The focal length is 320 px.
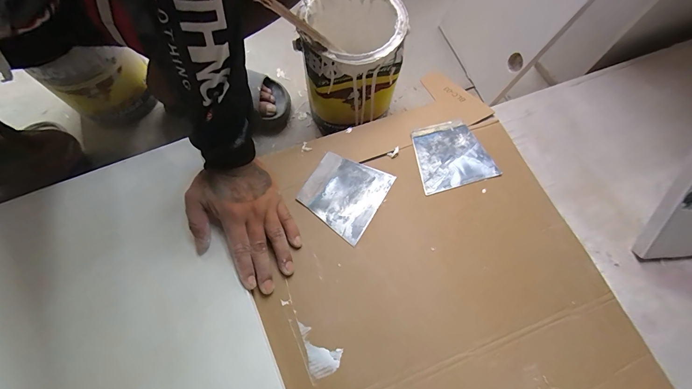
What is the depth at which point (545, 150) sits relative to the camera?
1.523ft

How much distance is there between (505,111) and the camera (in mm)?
497

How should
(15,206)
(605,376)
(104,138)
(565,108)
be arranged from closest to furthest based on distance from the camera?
(605,376), (15,206), (565,108), (104,138)

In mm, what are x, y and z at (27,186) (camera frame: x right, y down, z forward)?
(-529, -14, 529)

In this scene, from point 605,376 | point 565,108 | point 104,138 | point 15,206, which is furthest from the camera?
point 104,138

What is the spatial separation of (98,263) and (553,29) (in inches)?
27.83

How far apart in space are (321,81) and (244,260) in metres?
0.291

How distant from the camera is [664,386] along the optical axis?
1.154 ft

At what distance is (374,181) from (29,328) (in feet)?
1.413

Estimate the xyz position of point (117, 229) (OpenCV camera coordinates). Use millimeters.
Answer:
(-285, 43, 398)

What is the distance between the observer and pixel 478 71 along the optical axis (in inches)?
26.63

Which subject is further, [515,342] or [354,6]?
[354,6]

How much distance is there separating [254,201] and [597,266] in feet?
1.433

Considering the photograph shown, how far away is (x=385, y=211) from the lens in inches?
16.66

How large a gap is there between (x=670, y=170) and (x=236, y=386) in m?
0.646

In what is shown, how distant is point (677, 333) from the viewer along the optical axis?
1.252 feet

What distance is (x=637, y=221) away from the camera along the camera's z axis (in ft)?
1.414

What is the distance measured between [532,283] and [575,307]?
5.2cm

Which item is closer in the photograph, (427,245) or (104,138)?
(427,245)

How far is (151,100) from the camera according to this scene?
64.1 cm

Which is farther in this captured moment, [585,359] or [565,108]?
[565,108]

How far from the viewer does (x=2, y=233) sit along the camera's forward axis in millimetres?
380

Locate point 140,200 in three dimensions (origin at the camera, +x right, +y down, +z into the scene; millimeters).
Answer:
(-264, 8, 411)
